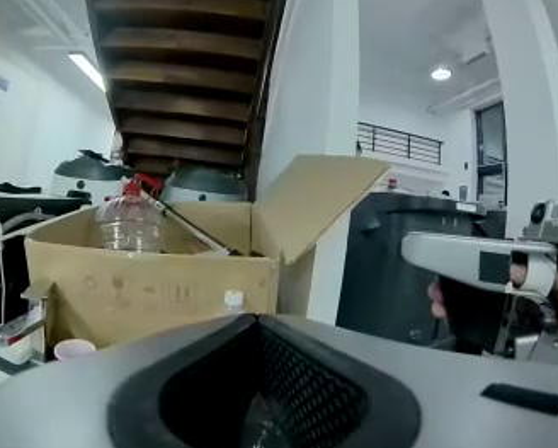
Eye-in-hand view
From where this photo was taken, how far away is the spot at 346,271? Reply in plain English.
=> Its depth is about 38.1 inches.
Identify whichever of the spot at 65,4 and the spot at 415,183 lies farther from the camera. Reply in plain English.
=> My answer is the spot at 415,183.
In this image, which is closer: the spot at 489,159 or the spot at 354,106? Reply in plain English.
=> The spot at 354,106, I think.
